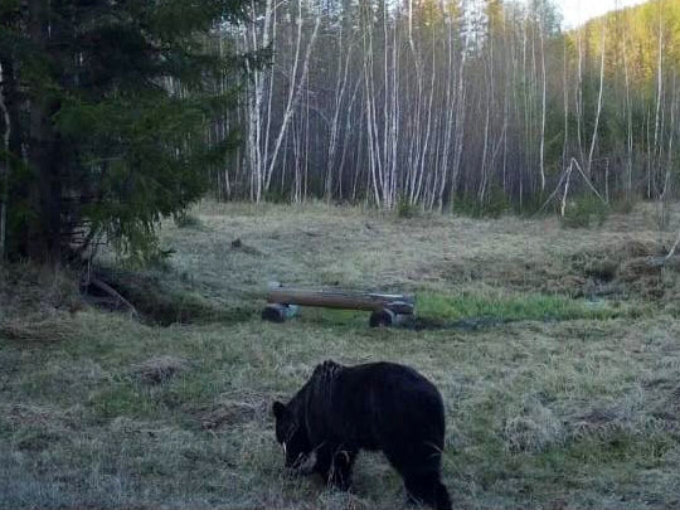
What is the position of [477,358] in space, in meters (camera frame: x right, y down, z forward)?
(1.56, 1.17, 9.41)

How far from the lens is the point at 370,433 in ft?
17.7

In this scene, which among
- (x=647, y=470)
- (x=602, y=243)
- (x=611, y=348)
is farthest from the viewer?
(x=602, y=243)

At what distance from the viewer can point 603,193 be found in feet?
99.0

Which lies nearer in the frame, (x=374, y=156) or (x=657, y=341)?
(x=657, y=341)

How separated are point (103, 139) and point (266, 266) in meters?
5.92

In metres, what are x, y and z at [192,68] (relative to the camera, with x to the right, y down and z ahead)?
(-2.18, -2.75, 12.45)

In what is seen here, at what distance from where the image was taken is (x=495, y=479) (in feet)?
19.4

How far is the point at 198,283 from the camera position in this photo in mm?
14033

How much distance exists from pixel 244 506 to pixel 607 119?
30827 millimetres

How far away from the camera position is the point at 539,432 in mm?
6607

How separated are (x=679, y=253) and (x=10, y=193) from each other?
1303cm

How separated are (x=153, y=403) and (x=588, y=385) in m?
4.13

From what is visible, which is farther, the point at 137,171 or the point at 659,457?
the point at 137,171

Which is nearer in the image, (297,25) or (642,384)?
(642,384)

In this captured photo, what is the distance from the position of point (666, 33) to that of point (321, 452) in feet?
116

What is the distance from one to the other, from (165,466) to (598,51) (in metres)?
37.1

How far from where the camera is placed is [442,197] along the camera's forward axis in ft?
104

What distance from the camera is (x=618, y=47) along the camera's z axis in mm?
37037

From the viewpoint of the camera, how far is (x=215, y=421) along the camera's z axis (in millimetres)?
7180

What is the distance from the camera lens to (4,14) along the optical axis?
1105 cm

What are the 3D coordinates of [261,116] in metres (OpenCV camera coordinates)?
(-3.01, -5.32, 32.24)

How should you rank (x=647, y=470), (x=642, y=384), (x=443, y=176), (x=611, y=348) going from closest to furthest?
(x=647, y=470)
(x=642, y=384)
(x=611, y=348)
(x=443, y=176)
